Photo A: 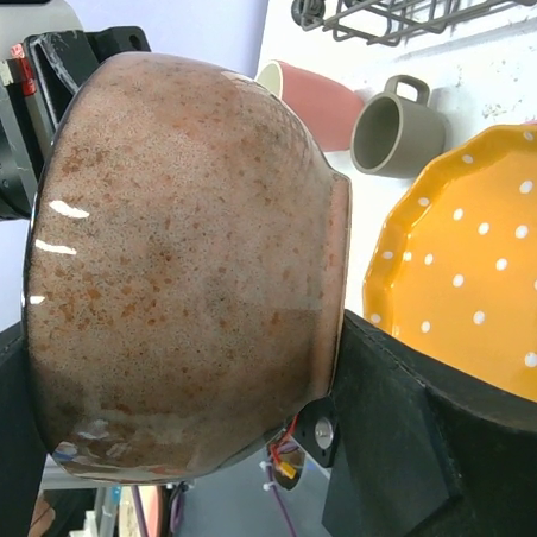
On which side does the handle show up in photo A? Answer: right
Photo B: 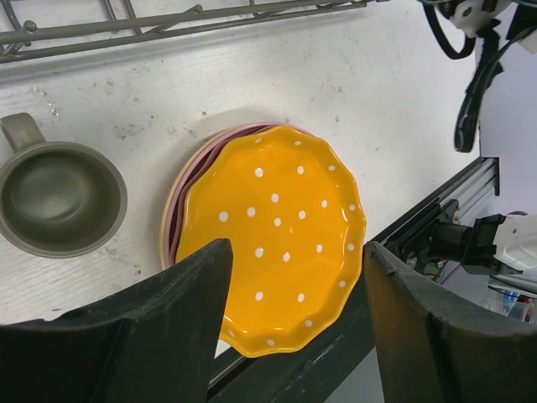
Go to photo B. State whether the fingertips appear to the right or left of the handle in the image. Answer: right
